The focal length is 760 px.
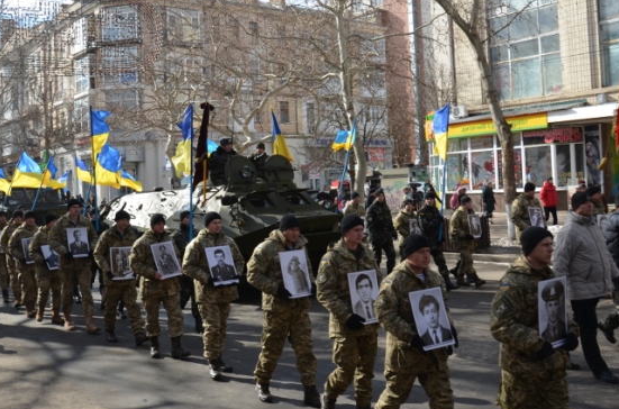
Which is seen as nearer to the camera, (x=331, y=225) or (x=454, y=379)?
(x=454, y=379)

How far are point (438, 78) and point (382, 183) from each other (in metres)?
18.2

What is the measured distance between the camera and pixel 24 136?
36.8 m

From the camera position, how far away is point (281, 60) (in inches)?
1098

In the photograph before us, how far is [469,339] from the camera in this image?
9.68 meters

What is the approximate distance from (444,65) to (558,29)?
12.3 metres

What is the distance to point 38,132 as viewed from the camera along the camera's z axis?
137 feet

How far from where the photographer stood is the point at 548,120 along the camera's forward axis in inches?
1081

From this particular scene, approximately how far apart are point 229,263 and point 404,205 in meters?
6.14

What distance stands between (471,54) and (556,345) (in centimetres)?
2672

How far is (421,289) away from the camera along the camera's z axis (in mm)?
5737

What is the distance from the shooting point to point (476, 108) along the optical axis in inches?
1211

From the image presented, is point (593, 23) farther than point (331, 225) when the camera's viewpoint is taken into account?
Yes

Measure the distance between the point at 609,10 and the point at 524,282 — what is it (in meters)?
23.9

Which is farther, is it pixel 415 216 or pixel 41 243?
pixel 415 216

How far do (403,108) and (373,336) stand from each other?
4008cm

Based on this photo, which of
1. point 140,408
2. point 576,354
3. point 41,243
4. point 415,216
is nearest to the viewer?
point 140,408

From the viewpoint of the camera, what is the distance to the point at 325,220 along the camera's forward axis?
13595 mm

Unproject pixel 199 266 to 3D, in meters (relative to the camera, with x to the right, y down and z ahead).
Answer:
(-1.26, 0.71, 8.65)

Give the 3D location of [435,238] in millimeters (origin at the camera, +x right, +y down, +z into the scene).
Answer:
(2335, 636, 14355)

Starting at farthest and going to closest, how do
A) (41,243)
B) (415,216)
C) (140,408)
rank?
(415,216) → (41,243) → (140,408)

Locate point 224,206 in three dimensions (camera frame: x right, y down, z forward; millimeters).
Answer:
(-1569, 30, 13845)

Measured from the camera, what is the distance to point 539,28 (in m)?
28.0
